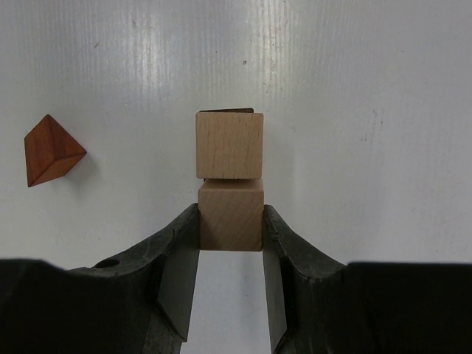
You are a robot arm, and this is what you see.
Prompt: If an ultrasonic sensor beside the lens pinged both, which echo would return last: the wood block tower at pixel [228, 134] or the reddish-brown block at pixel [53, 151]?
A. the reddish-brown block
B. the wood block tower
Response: A. the reddish-brown block

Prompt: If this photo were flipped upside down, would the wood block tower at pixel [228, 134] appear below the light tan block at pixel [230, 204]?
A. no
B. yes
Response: B. yes

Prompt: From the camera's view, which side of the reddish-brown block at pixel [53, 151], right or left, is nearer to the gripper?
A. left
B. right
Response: B. right

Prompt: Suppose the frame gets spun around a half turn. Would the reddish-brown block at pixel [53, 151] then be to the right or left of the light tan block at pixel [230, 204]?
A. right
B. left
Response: A. right

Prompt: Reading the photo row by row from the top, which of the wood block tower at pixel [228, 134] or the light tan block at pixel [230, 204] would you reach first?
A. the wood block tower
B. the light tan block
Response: A. the wood block tower

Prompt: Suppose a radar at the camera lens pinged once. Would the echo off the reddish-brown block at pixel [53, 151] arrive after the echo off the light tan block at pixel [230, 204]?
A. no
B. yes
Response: B. yes

